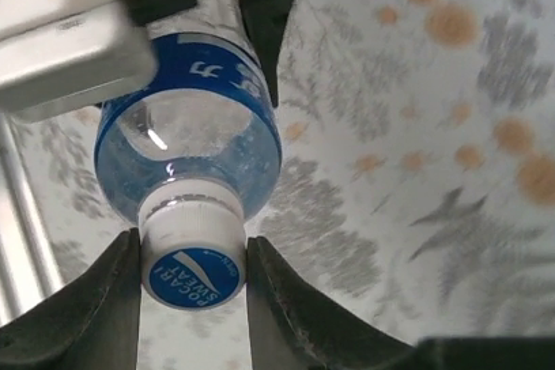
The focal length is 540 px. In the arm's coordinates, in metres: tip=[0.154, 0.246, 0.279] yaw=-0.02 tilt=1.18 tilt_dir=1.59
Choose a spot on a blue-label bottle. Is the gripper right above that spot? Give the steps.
Blue-label bottle: at (192, 143)
Where the gripper would land: (234, 309)
Error right in the image ~ -0.003 m
Error up in the image ~ 0.035 m
Image right, in the arm's axes = (cos(yaw), sin(yaw)) = (cos(-0.02), sin(-0.02)) = (1.000, -0.020)
Image up, in the arm's axes = (-sin(yaw), cos(yaw)) = (0.020, 1.000)
Move = error right * image right + error up * image up = -0.003 * (1.000, -0.020) + 0.035 * (0.020, 1.000) = (-0.002, 0.035) m
New position = tip + move = (0.154, 0.246) + (-0.002, 0.035) = (0.152, 0.281) m
Length of the move = sqrt((-0.002)**2 + 0.035**2) = 0.035 m
Lined up (within 0.02 m)? 0.035 >= 0.02, so no
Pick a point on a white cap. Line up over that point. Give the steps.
White cap: at (192, 276)
Where the gripper would land: (234, 309)
Error right in the image ~ 0.000 m
Error up in the image ~ -0.010 m (measured parallel to the ground, though from here the point appears above the landing spot)
Image right, in the arm's axes = (cos(yaw), sin(yaw)) = (cos(-0.02), sin(-0.02)) = (1.000, -0.020)
Image up, in the arm's axes = (-sin(yaw), cos(yaw)) = (0.020, 1.000)
Move = error right * image right + error up * image up = 0.000 * (1.000, -0.020) + (-0.010) * (0.020, 1.000) = (0.000, -0.010) m
New position = tip + move = (0.154, 0.246) + (0.000, -0.010) = (0.154, 0.236) m
Length of the move = sqrt(0.000**2 + (-0.010)**2) = 0.010 m
Lined up already (within 0.02 m)? 0.010 < 0.02, so yes
